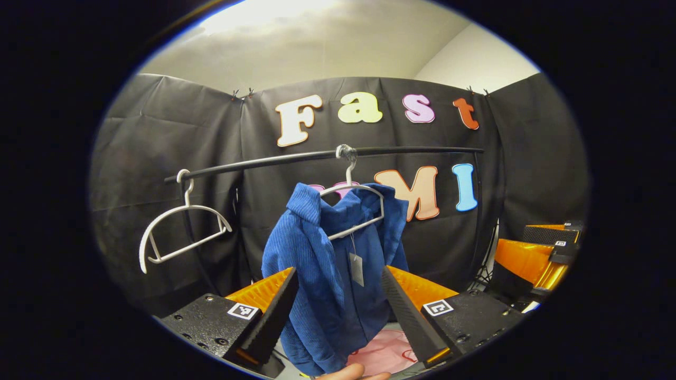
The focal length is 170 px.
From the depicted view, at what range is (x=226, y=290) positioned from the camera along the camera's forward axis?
51.9 cm

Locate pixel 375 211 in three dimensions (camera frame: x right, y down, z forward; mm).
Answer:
(93, 54, 398)

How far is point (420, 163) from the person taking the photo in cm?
72.0

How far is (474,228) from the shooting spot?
0.675m

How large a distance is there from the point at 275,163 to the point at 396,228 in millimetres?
310

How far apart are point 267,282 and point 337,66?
1333 millimetres

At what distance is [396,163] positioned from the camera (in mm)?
730

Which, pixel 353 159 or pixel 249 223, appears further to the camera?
pixel 249 223

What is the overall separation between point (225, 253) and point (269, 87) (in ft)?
3.781

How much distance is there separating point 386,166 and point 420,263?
1.897 ft

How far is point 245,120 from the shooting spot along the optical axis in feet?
2.695

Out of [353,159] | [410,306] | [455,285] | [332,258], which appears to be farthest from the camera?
[455,285]

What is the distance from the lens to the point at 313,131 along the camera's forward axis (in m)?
0.788

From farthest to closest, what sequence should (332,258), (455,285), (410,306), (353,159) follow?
1. (455,285)
2. (353,159)
3. (332,258)
4. (410,306)

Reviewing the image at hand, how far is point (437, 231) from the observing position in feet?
2.323

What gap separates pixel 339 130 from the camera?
774mm

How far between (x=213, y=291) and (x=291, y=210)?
26.95 inches

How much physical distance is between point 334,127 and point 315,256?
73.2cm

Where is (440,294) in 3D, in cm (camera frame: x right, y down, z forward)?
(6.6, 7.5, 7.4)

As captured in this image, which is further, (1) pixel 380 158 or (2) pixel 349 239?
(1) pixel 380 158

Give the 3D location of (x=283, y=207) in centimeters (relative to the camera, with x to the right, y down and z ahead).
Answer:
(-25.5, 8.1, 77.3)

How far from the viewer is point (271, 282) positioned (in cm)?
10.4
